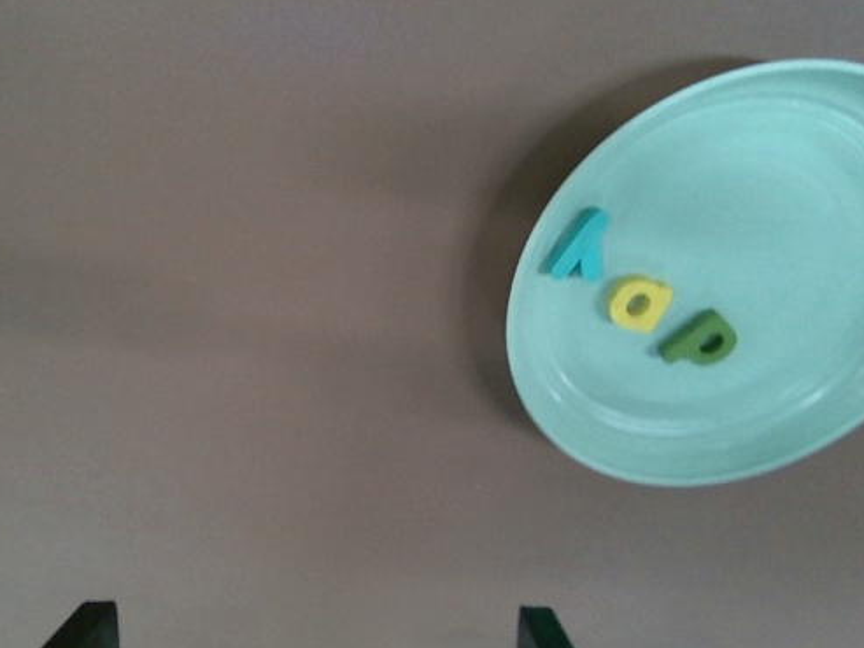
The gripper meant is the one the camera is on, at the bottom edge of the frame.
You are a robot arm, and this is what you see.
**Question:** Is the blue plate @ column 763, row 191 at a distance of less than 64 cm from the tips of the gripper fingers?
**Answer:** Yes

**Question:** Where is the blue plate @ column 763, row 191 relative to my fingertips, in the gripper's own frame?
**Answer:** Right: 18.1 cm, up: 12.3 cm, forward: 13.7 cm

